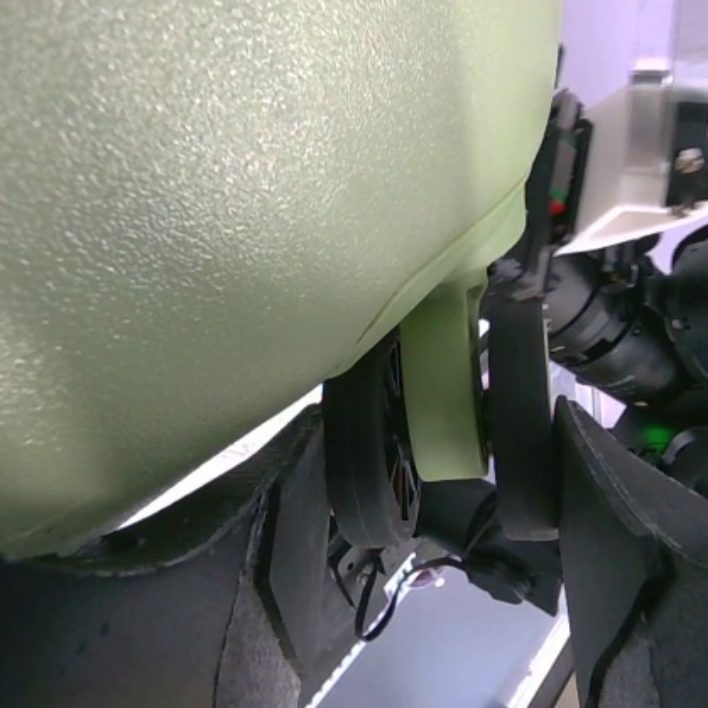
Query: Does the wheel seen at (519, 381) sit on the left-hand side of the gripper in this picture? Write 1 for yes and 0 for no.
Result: 0
